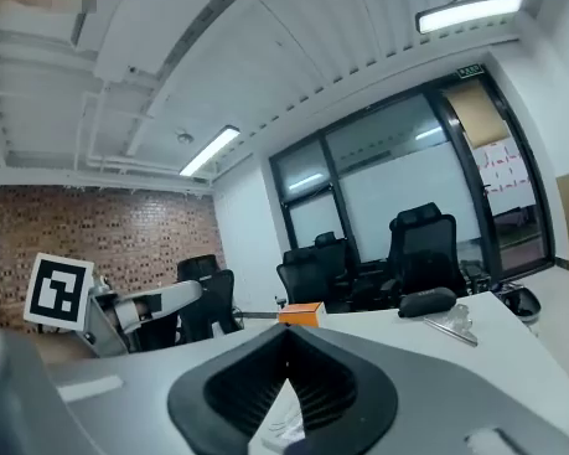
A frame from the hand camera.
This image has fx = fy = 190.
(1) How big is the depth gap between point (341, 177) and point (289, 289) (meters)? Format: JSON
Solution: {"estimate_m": 0.60}
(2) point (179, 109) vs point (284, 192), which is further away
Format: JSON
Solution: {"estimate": "point (284, 192)"}
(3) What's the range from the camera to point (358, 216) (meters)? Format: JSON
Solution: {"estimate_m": 2.34}
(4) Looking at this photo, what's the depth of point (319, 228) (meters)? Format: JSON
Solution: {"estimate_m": 2.66}
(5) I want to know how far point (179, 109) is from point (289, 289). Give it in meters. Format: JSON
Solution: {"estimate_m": 2.41}
